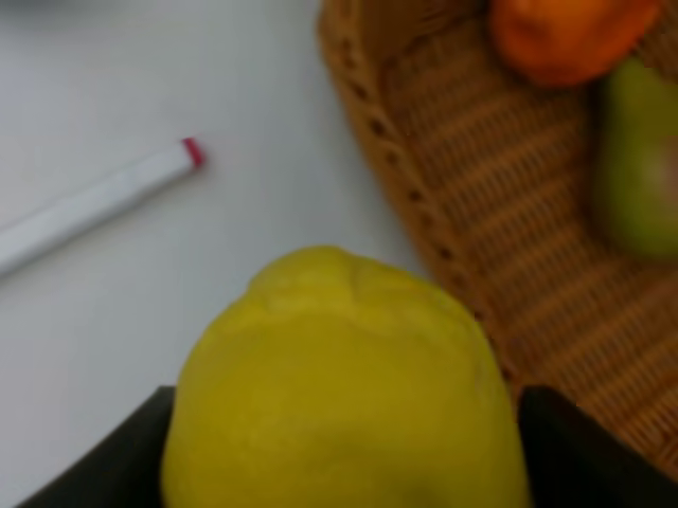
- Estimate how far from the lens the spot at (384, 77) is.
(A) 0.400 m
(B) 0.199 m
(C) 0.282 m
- C
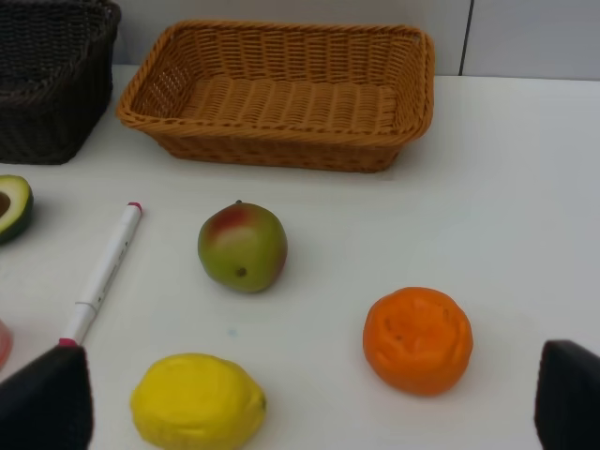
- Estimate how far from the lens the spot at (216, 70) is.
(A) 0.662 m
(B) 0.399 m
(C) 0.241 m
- A
